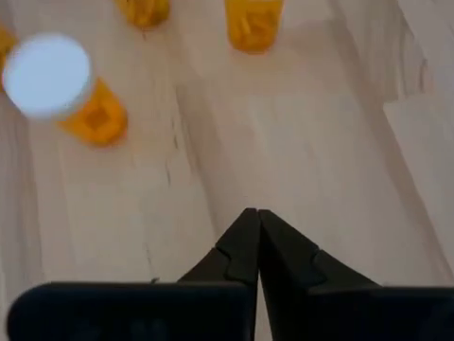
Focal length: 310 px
Prompt: Would the white cap near (x=46, y=76) make it through a 30 mm-wide passage?
Options: No | Yes
Response: No

Prompt: What does the small whitish medicine bottle near (x=57, y=91) measure lengthwise?
Options: 75 mm | 244 mm | 441 mm | 135 mm
Response: 75 mm

Prompt: What's the small whitish medicine bottle near (x=57, y=91)'s width?
Options: 42 mm | 77 mm | 23 mm | 140 mm
Response: 42 mm

